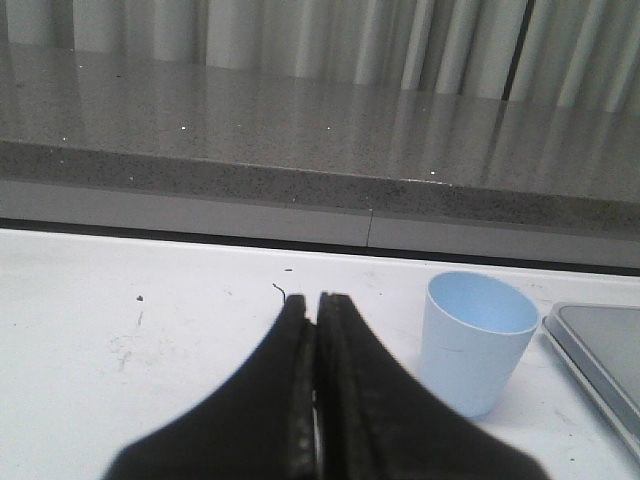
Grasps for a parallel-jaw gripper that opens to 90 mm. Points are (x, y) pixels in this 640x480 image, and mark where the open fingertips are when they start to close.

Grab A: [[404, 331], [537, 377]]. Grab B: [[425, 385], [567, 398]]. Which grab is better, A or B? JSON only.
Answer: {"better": "A", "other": "misses"}

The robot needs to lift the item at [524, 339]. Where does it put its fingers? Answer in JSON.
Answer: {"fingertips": [[411, 312], [538, 356]]}

